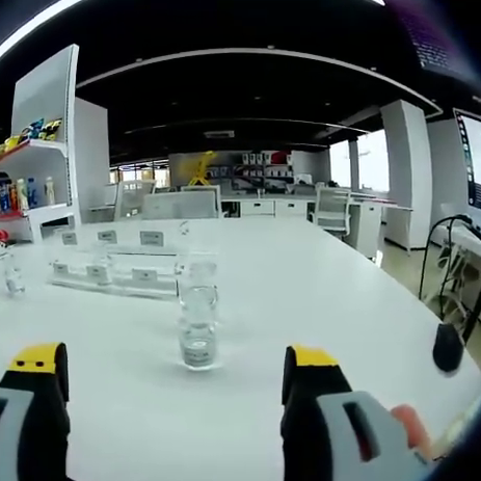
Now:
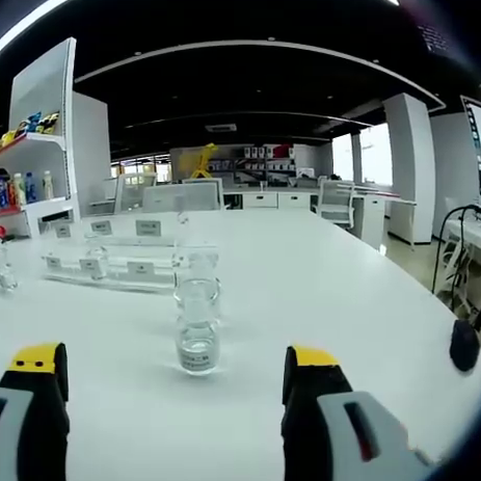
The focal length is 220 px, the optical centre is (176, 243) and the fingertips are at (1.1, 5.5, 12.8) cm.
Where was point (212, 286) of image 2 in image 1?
[211, 292]
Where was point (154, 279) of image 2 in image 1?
[157, 286]
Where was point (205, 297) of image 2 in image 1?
[205, 302]
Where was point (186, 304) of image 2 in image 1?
[189, 308]
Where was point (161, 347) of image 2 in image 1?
[164, 347]
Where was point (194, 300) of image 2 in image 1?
[196, 305]
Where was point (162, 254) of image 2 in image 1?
[165, 262]
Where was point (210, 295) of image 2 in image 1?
[209, 301]
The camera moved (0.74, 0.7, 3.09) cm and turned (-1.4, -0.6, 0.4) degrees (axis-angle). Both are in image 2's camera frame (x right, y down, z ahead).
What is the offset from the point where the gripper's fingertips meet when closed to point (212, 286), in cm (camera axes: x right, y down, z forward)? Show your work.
In image 1: (211, 292)
Lens distortion: small
With the camera's turn undone = (211, 292) rotated by (1.4, 0.6, -0.4) degrees = (214, 286)
Disparity in x = 214 − 212 = 2 px, too small to triangulate
Estimated depth ≈ 18.4 cm
Right of the camera = (x − centre x) × depth / focal length = (212 − 176) × 18.4 / 220 = 3.0 cm
Down from the camera = (y − centre y) × depth / focal length = (286 − 243) × 18.4 / 220 = 3.6 cm
Offset = (right, down, depth) − fingertips = (3.0, 3.6, 18.4) − (1.1, 5.5, 12.8) = (1.9, -1.9, 5.6) cm
Between the fingers? no
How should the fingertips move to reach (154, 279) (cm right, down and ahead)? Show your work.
In image 1: (157, 286)
Lens distortion: small
With the camera's turn undone = (157, 286) rotated by (1.4, 0.6, -0.4) degrees = (160, 281)
Disparity in x = 160 − 154 = 6 px, too small to triangulate
Estimated depth ≈ 37.3 cm
Right of the camera ≈ -3.8 cm
Down from the camera ≈ 6.3 cm
Offset = (right, down, depth) − fingertips = (-3.8, 6.3, 37.3) − (1.1, 5.5, 12.8) = (-4.9, 0.8, 24.5) cm
Between the fingers? no
